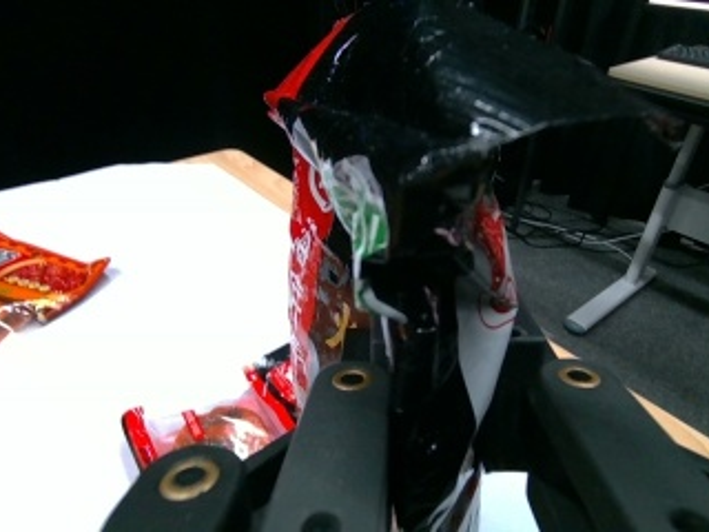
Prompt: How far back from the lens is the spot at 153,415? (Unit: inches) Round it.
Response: 14 in.

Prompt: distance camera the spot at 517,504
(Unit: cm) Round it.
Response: 30 cm.

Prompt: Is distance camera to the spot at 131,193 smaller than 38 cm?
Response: Nope.

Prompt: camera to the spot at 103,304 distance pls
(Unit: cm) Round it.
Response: 45 cm.

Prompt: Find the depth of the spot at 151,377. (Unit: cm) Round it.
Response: 38 cm.

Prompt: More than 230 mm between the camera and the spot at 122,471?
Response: Yep.

